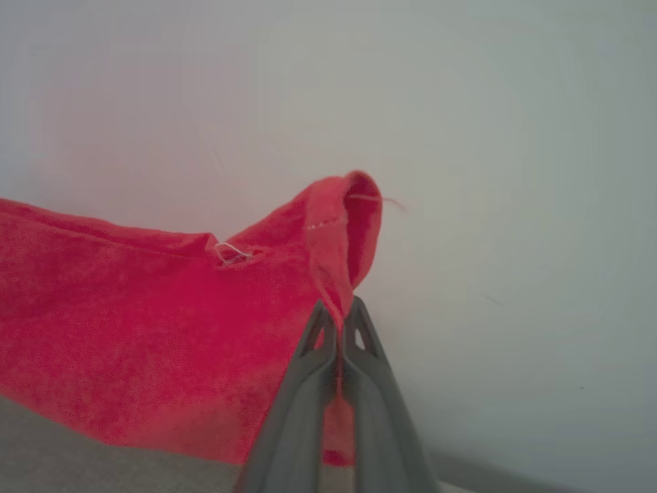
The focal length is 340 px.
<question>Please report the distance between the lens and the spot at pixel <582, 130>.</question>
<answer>6.1 in.</answer>
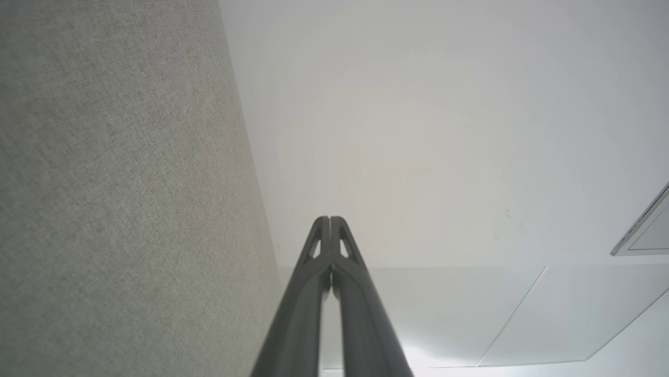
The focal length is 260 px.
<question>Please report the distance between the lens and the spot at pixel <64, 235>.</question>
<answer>4.7 in.</answer>
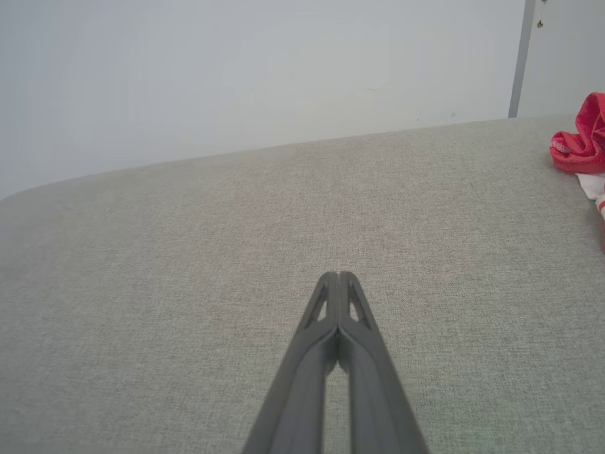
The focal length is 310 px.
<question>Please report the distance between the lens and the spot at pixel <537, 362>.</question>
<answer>5.6 in.</answer>
